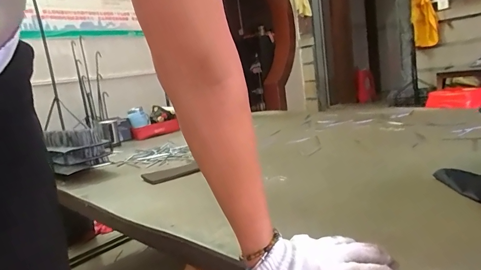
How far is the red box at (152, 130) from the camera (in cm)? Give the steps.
Opposite edges: (132, 135), (179, 124)
True span ≈ 24.1 cm
Apparent span = √((179 - 132)² + (135 - 124)²) = 48 px
Focal length ≈ 340 px
Distance = focal length · true span / apparent span = 340 · 24.1 / 48 = 170.7 cm
